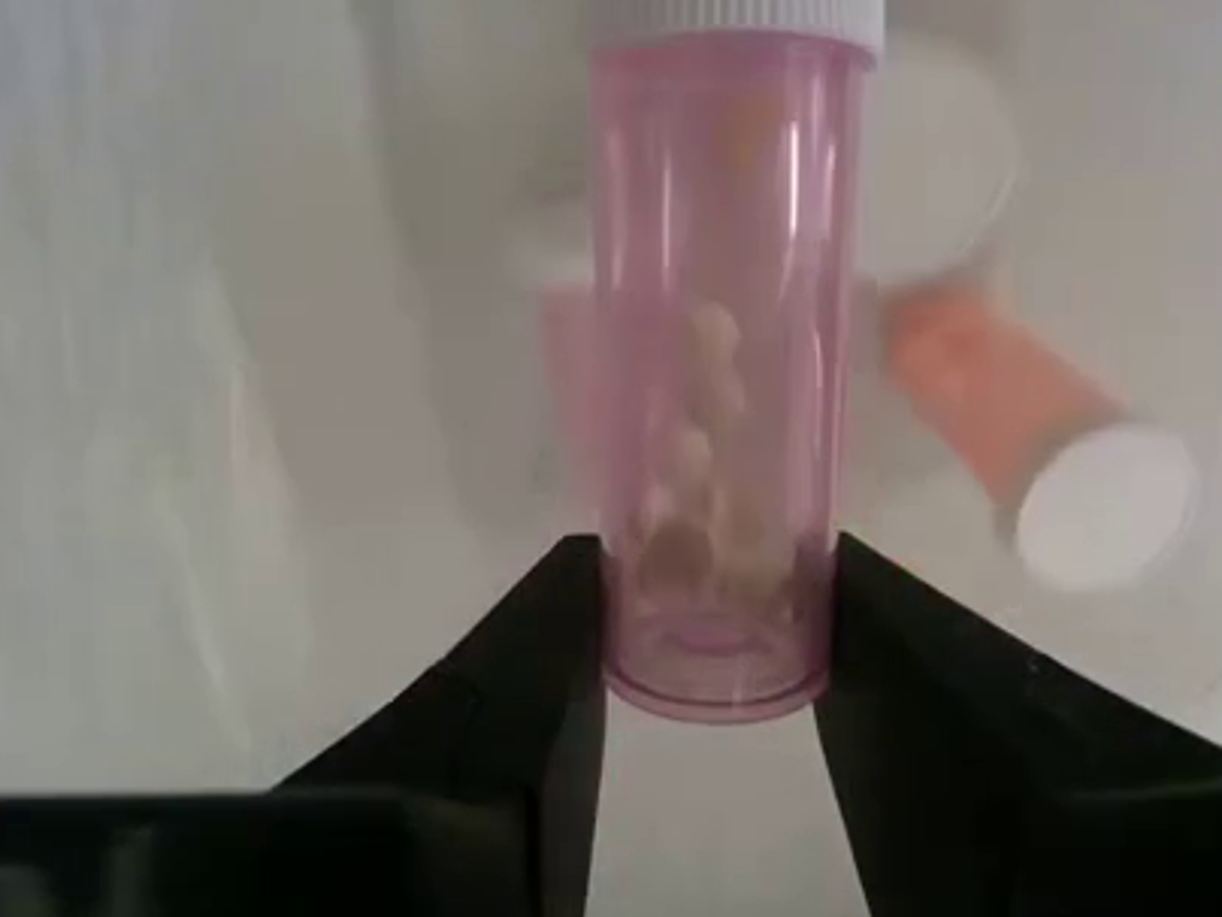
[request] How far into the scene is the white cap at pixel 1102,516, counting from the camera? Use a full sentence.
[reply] From the viewpoint of this photo, the white cap at pixel 1102,516 is 13.6 cm away.
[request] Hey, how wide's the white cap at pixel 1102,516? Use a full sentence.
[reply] The real width of the white cap at pixel 1102,516 is roughly 2.7 cm.
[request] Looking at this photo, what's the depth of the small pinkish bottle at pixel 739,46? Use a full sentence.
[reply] The small pinkish bottle at pixel 739,46 appears at a camera distance of 8.0 cm.
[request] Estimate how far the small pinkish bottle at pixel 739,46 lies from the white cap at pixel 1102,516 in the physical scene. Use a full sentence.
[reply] The 3D distance between the white cap at pixel 1102,516 and the small pinkish bottle at pixel 739,46 comes to 9.0 cm.
